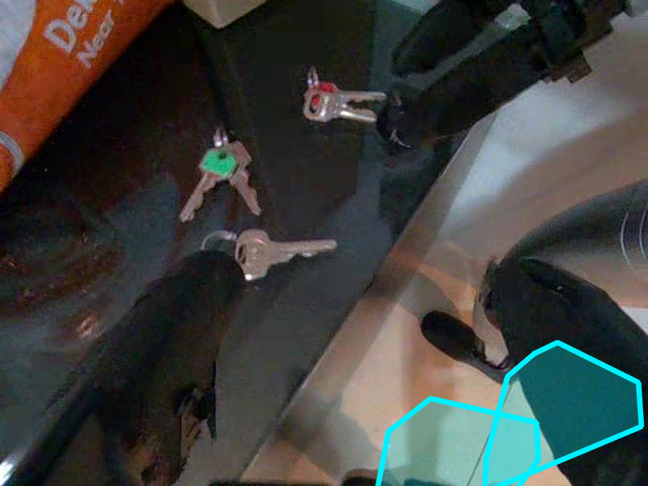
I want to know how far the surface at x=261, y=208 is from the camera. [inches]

Around 9.6 in.

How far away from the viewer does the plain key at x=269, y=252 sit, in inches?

8.9 in, roughly.

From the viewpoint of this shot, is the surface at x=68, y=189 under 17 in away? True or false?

True.

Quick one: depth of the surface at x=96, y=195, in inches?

About 9.9 in.

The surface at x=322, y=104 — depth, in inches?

That's 10.5 in.

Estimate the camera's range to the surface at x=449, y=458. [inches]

Its depth is about 27.0 in.

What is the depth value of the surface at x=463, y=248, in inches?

That's 30.2 in.

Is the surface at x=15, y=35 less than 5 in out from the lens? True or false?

False.

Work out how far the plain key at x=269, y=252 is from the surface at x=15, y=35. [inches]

Estimated: 6.6 in.

